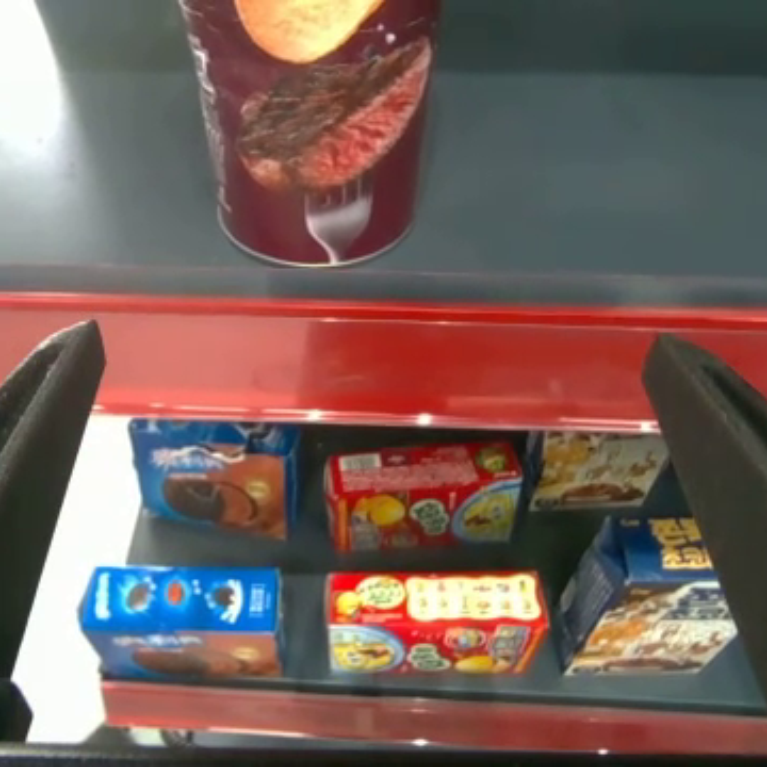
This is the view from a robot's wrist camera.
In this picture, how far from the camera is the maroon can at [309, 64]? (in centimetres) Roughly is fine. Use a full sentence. Measured from the camera, the maroon can at [309, 64] is 15 centimetres away.
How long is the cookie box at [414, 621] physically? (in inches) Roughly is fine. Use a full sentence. Measured along its longest side, the cookie box at [414, 621] is about 5 inches.
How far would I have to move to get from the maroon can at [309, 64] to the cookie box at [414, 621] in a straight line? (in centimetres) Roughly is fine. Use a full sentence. Going straight from the maroon can at [309, 64] to the cookie box at [414, 621] covers 35 centimetres.
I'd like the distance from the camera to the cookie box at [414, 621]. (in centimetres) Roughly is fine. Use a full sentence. From the viewpoint of this photo, the cookie box at [414, 621] is 42 centimetres away.
